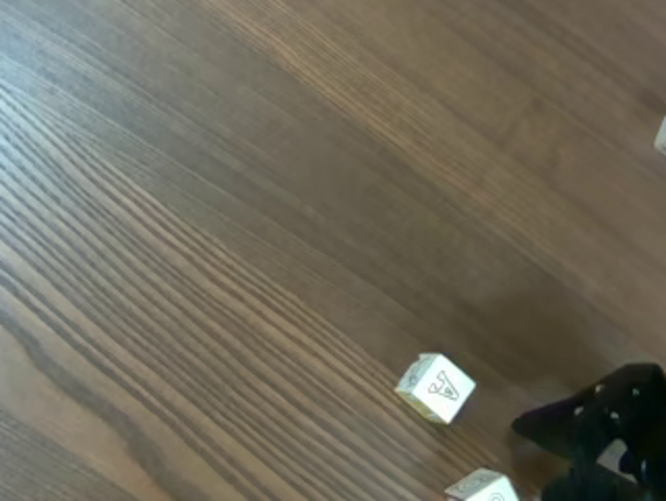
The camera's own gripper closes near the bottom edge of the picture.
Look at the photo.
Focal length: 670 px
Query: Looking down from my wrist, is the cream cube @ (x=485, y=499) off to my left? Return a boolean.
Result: false
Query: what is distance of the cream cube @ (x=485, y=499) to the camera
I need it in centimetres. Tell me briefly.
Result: About 39.2 cm from the camera.
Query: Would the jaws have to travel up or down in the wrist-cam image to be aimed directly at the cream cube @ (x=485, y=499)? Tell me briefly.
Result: Looks like down.
